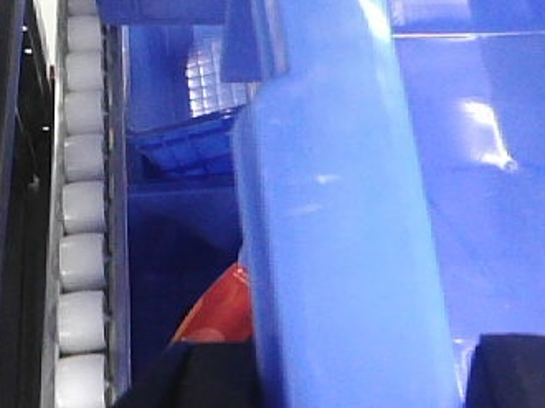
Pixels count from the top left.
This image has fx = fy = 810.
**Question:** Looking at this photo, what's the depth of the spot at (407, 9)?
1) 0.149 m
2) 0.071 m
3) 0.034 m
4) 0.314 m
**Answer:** 4

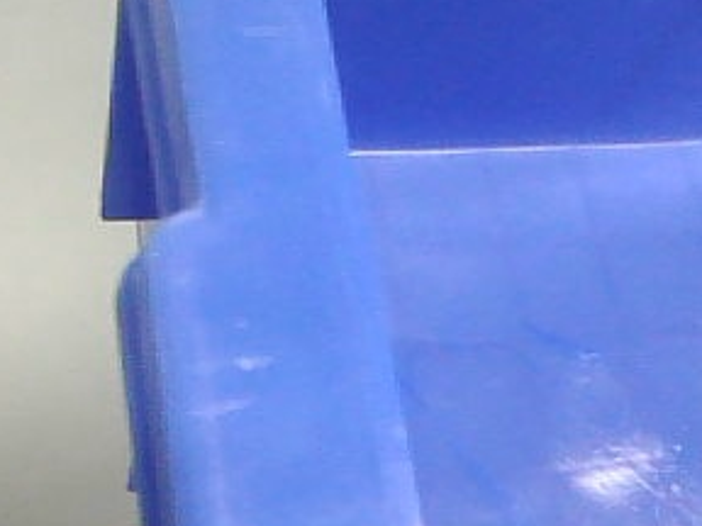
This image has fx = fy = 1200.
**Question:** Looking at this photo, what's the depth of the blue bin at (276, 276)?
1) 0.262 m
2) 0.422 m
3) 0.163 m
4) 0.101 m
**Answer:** 4

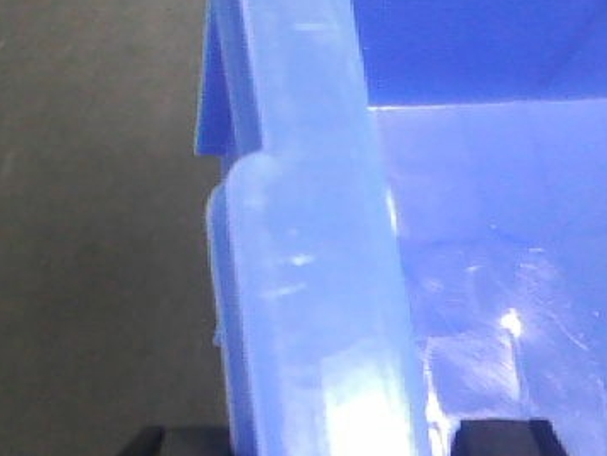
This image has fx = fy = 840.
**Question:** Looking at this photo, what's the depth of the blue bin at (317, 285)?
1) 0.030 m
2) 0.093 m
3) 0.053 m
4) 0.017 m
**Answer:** 2

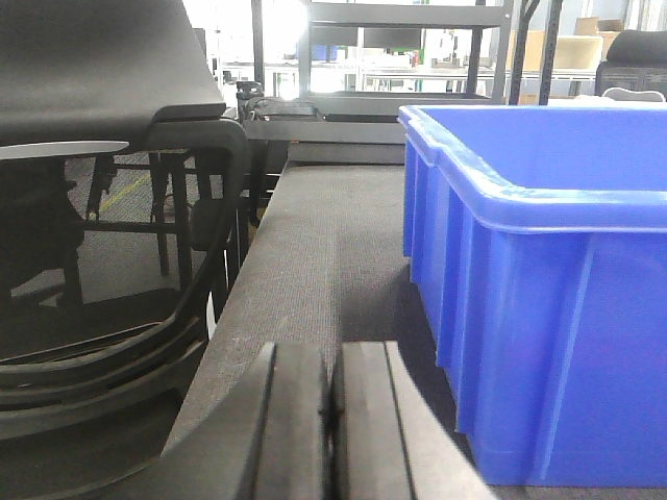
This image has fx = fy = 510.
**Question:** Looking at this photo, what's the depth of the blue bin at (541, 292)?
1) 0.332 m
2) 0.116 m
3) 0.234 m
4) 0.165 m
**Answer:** 3

